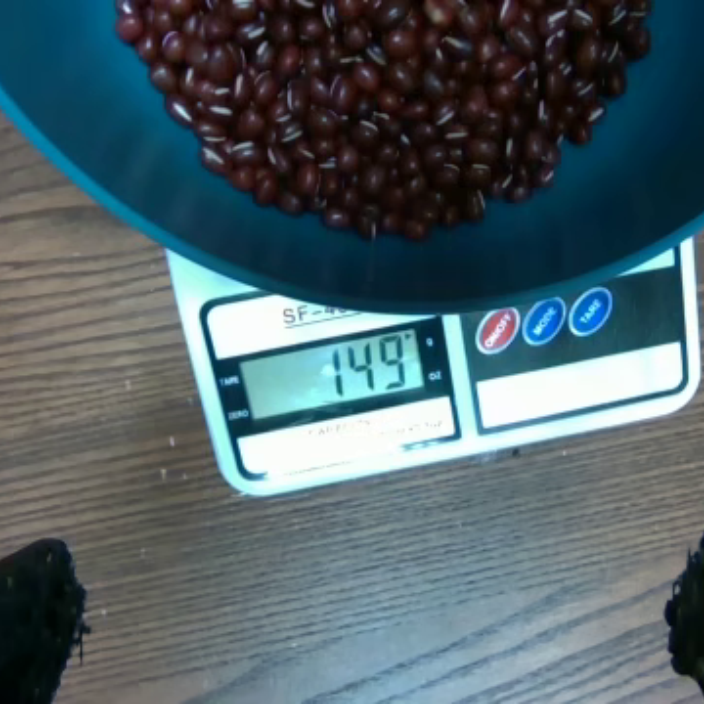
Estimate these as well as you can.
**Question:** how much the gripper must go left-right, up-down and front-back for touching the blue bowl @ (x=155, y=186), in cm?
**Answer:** left 4.3 cm, then up 4.8 cm, then forward 4.7 cm

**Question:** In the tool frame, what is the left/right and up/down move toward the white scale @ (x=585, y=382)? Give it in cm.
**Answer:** right 6.1 cm, then down 2.2 cm

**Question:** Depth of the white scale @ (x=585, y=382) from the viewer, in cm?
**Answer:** 19.6 cm

